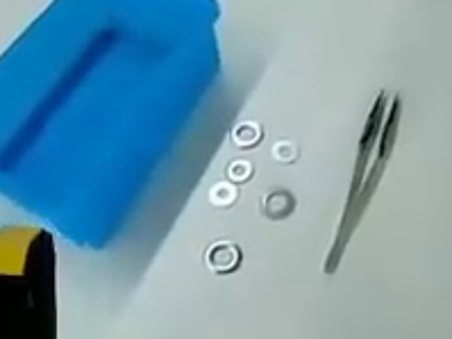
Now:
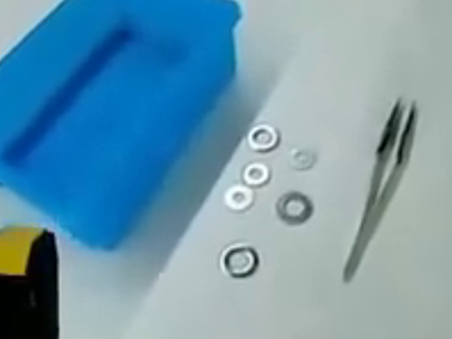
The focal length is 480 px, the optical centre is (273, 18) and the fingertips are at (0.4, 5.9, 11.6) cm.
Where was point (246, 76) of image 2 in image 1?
[230, 72]
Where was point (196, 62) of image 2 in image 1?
[179, 60]
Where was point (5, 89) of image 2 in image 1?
out of view
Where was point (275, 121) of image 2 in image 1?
[259, 117]
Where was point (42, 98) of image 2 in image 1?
[32, 102]
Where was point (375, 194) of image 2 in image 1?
[358, 186]
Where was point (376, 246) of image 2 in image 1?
[359, 238]
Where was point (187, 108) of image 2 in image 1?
[171, 105]
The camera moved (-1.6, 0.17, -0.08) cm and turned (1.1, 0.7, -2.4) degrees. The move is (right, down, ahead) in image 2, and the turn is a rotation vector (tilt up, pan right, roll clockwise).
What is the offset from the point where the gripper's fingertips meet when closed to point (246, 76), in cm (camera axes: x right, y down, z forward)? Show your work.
Match in image 1: (230, 72)
Lens distortion: small
Corrected for the turn = (230, 72) rotated by (-1.1, -0.7, 2.4) degrees = (222, 79)
Disparity in x = 222 − 246 = -24 px
Pixels from centre = 222 − 273 = -51 px
Depth = (focal length × move right − pixels from centre × move ahead) ÷ disparity = (480 × (-1.6) − (-51) × (-0.08)) ÷ (-24) = (-768 − 4.08) ÷ (-24) = -772.08 ÷ (-24) = 32.2 cm
Right of the camera = (x − centre x) × depth ÷ focal length = (246 − 273) × 32.2 ÷ 480 = -1.8 cm
Down from the camera = (y − centre y) × depth ÷ focal length = (76 − 18) × 32.2 ÷ 480 = 3.9 cm
Offset = (right, down, depth) − fingertips = (-1.8, 3.9, 32.2) − (0.4, 5.9, 11.6) = (-2.2, -2.0, 20.6) cm
Between the fingers? no
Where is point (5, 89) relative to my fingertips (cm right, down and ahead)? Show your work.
Match in image 1: out of view, so can't triangulate
Estimated depth ≈ 26.8 cm
Right of the camera ≈ -17.0 cm
Down from the camera ≈ 4.5 cm
Offset = (right, down, depth) − fingertips = (-17.0, 4.5, 26.8) − (0.4, 5.9, 11.6) = (-17.4, -1.4, 15.2) cm
Between the fingers? no
